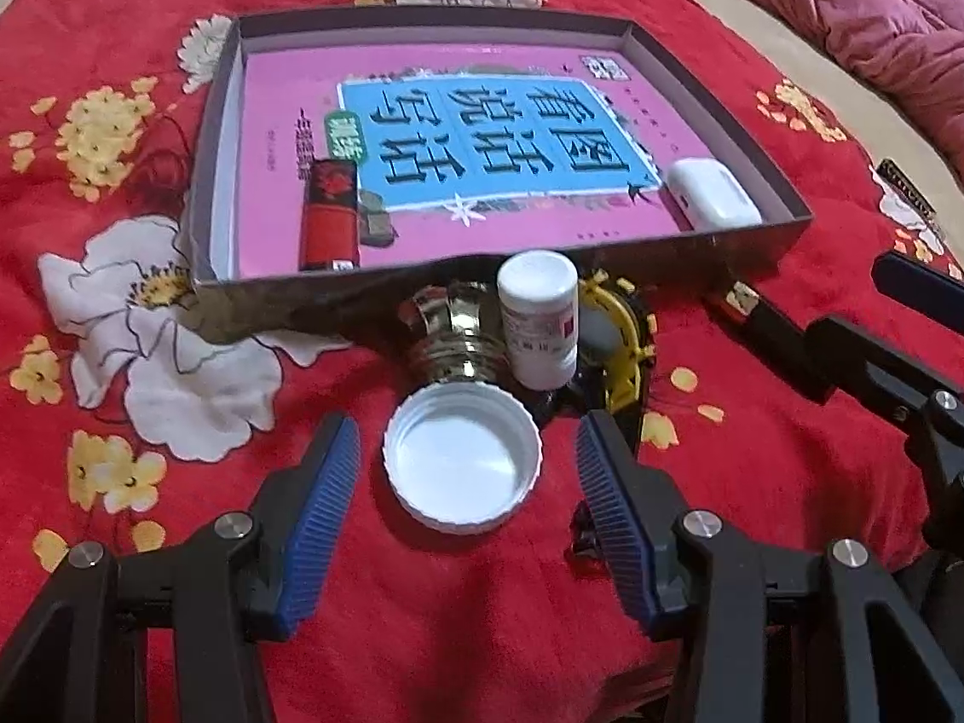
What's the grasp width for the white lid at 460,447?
2.0 inches

